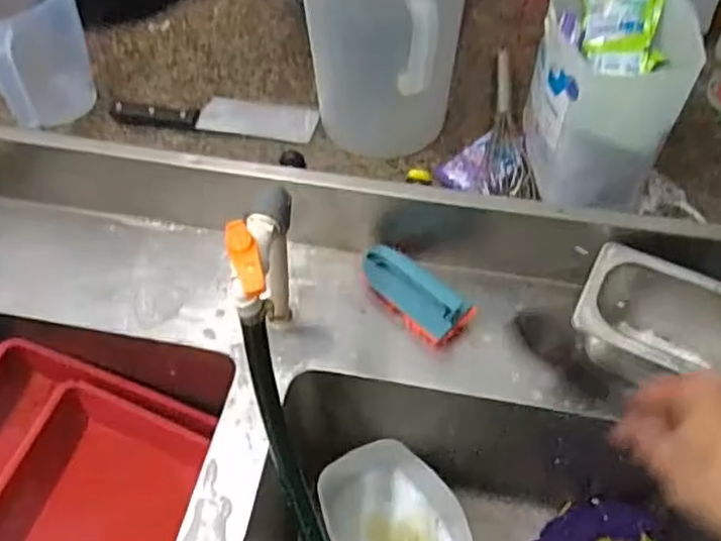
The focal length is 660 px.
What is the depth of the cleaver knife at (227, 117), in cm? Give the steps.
Edge pixels: (113, 103), (316, 126)
Actual span across the line of sight ~ 27.3 cm
Span in the image = sqrt((316 - 113)**2 + (126 - 103)**2) = 204 px
Depth = focal length * actual span / span in the image = 660 * 27.3 / 204 = 88.3 cm
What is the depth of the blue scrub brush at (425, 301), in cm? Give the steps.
Edge pixels: (363, 255), (460, 331)
Actual span across the line of sight ~ 13.6 cm
Span in the image = sqrt((460 - 363)**2 + (331 - 255)**2) = 123 px
Depth = focal length * actual span / span in the image = 660 * 13.6 / 123 = 73.0 cm
